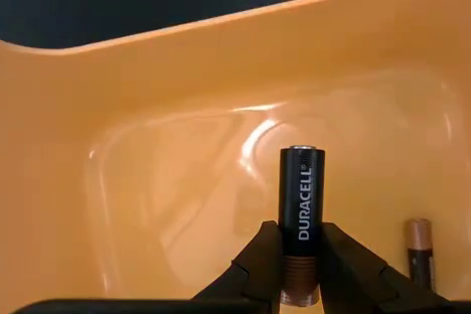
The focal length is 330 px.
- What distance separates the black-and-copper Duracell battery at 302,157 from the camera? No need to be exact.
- 10 centimetres
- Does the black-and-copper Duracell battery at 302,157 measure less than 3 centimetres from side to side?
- yes
